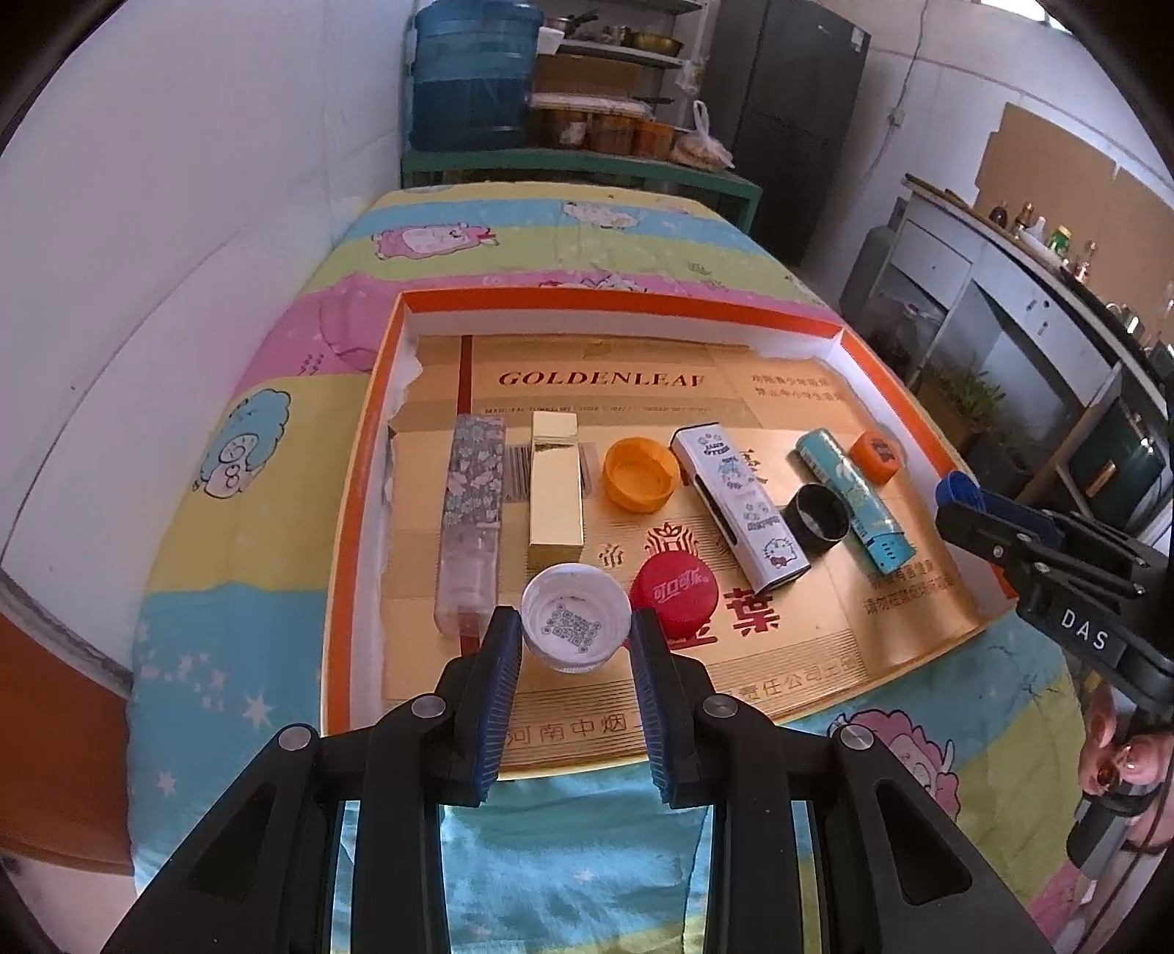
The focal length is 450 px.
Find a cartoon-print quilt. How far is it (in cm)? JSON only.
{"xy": [243, 456], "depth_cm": 17.1}
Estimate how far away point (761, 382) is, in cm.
25.4
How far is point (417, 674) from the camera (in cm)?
13.0
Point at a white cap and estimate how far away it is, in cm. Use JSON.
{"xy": [577, 628], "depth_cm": 12.4}
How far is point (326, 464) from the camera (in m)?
0.18
